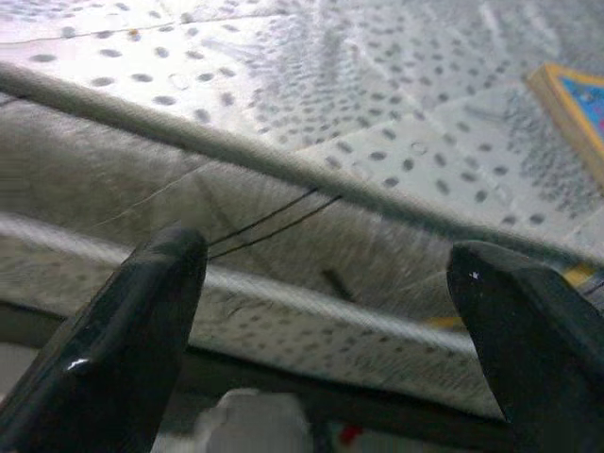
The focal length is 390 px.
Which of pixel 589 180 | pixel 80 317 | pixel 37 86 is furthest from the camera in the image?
pixel 589 180

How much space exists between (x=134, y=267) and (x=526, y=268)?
7.6 cm

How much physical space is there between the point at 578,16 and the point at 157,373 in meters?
0.529

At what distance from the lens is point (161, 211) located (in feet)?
0.585

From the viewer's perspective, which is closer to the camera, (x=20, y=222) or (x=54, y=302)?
(x=20, y=222)

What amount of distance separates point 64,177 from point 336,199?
124mm

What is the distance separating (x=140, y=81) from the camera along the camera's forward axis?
180mm

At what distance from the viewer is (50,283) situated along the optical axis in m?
0.243

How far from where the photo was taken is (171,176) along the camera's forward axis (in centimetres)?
17.1

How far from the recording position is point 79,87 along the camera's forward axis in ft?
0.551

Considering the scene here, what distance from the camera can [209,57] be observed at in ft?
0.668

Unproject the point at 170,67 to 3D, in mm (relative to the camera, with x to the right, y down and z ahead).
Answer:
(-69, -80, 191)

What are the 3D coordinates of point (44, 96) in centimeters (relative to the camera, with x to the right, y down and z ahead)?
(-11.3, -5.6, 16.3)

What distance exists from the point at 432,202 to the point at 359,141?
0.159 feet

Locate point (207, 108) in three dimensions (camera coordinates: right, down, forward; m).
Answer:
(-0.048, -0.057, 0.182)

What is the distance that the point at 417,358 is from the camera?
0.250 metres

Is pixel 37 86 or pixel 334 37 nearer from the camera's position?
pixel 37 86

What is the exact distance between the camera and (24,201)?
0.179m

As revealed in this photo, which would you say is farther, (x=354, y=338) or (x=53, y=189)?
(x=354, y=338)

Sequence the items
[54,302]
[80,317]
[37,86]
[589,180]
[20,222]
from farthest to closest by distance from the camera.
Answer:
[54,302], [589,180], [20,222], [37,86], [80,317]

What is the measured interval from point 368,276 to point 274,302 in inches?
2.12

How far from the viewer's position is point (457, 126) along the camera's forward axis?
0.229 m
